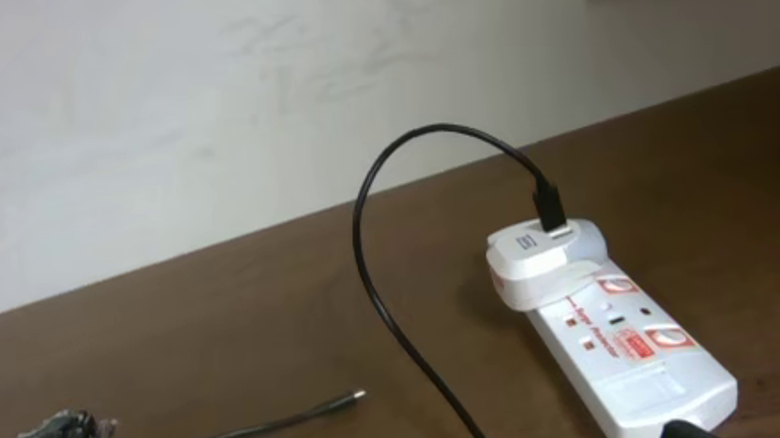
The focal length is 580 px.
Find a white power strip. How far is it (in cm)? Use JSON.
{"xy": [649, 380], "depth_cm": 28.5}
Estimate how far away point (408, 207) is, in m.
0.582
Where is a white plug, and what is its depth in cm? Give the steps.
Pixel: (542, 262)
Endpoints: (493, 277), (605, 240)
Size in pixels = √((605 - 493)² + (277 - 240)²) = 118 px
Real size ≈ 7.1 cm
Distance from the camera = focal length × real size / size in pixels = 580 × 7.1 / 118 = 34.9 cm
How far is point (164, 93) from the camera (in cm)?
55.7
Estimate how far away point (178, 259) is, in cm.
62.1
